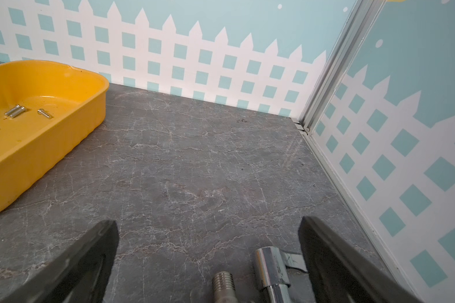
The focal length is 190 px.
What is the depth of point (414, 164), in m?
0.275
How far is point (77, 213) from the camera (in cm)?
21.4
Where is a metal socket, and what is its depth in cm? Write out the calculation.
Location: (223, 280)
Edges: (213, 288), (234, 286)
Span in the image = √((234 - 213)² + (288 - 286)²) = 21 px
Physical span ≈ 1.9 cm
Distance from the camera = focal length · physical span / span in the image = 190 · 1.9 / 21 = 17.2 cm
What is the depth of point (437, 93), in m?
0.264
